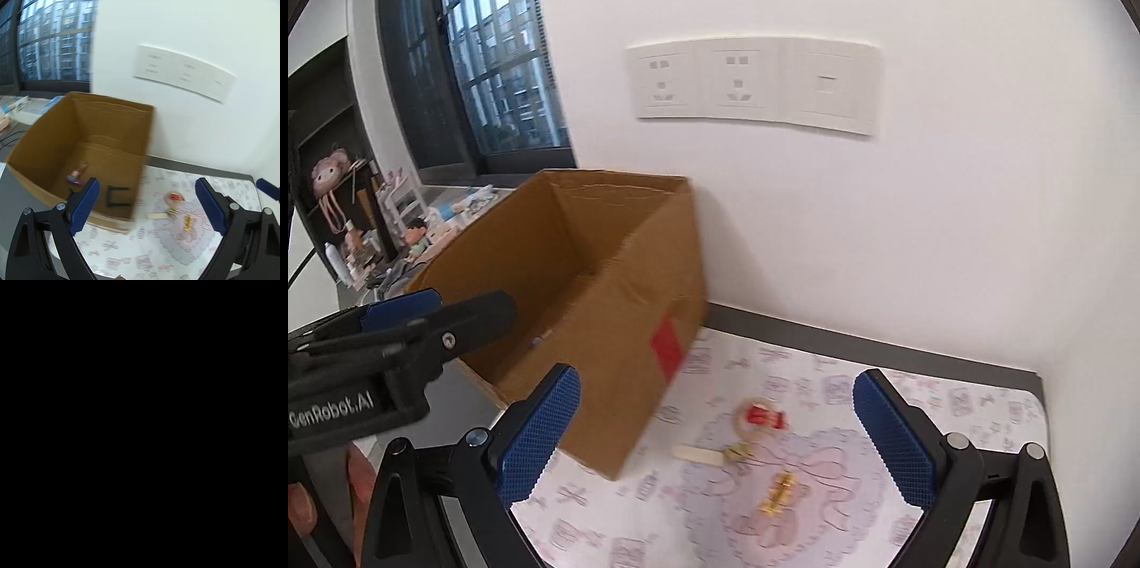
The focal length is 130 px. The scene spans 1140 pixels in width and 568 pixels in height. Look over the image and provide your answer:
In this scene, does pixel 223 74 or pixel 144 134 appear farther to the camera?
pixel 144 134

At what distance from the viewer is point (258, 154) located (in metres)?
0.408

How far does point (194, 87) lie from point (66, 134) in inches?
16.28

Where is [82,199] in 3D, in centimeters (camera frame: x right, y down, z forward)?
(-4.1, 4.2, 8.1)

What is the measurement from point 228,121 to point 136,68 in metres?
0.314

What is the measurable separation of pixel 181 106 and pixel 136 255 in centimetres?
43.6

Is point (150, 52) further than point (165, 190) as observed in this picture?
No

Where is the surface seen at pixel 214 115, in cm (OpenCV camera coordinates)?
(22.2, -7.5, 34.6)

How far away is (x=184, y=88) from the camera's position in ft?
1.032

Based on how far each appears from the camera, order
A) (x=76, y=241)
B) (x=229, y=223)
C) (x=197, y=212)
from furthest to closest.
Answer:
(x=197, y=212), (x=76, y=241), (x=229, y=223)

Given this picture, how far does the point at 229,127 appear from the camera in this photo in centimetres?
36.0

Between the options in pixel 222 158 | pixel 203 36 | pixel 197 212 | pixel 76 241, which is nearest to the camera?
pixel 203 36

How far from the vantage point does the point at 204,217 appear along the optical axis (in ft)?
1.152

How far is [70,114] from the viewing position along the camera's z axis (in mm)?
394

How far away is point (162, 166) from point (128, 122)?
0.685 feet

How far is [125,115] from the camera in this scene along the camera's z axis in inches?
15.37

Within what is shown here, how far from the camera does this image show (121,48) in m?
0.269

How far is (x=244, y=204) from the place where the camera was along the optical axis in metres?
0.379

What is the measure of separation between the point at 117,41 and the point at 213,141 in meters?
0.427

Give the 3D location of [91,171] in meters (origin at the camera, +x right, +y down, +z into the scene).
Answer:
(-0.164, 0.104, 0.414)

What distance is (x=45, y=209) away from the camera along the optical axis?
295 mm

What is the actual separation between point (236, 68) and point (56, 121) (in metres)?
0.512

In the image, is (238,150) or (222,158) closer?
(238,150)
